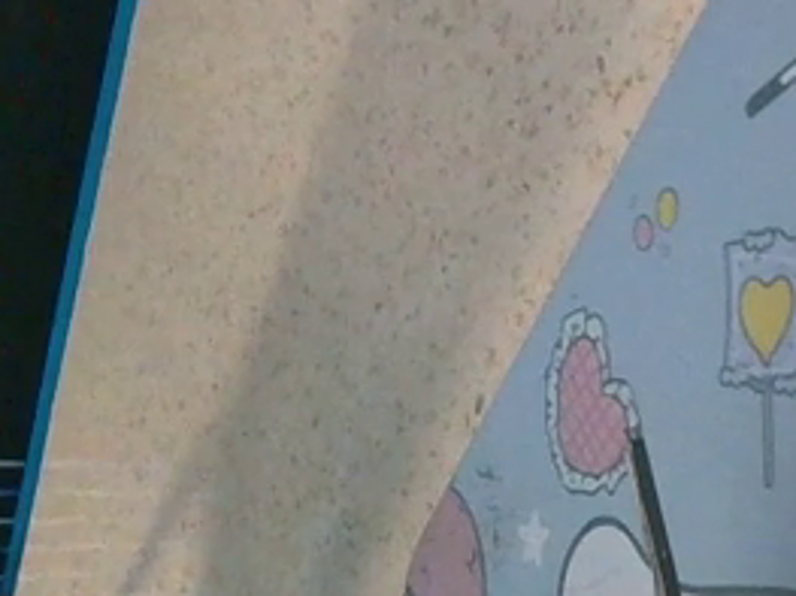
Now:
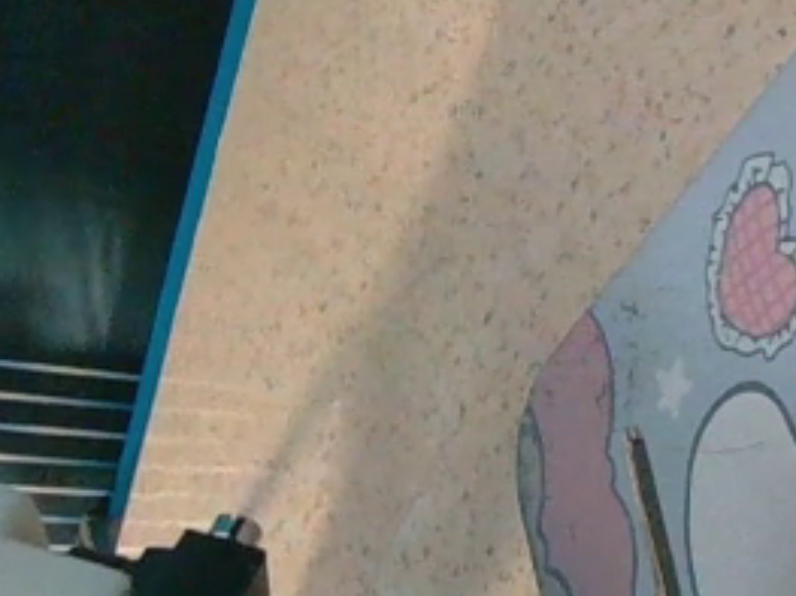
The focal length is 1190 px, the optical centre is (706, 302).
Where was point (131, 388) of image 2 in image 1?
[16, 475]
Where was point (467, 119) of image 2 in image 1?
[295, 238]
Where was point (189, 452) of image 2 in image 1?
[73, 533]
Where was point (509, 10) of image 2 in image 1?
[326, 142]
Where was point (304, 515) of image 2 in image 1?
out of view
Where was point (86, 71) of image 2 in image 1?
out of view
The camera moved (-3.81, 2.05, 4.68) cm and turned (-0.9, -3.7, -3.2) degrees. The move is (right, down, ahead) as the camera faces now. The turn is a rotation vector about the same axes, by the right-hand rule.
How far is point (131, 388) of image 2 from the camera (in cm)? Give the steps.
In image 1: (16, 475)
Lens distortion: too large to triangulate
Depth by eye ≈ 66.7 cm
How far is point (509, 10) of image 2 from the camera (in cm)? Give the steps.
In image 1: (326, 142)
Lens distortion: small
With the camera's turn undone = (326, 142) rotated by (0.9, 3.7, 3.2) degrees = (418, 107)
Disparity in y = 107 − 10 = 97 px
Pixels from centre = 107 − 302 = -195 px
Depth = (focal length × move down − pixels from centre × move ahead) / disparity = (1190 × 2.05 − (-195) × 4.68) / 97 = (2439.5 − (-912.6)) / 97 = 3352.1 / 97 = 34.6 cm
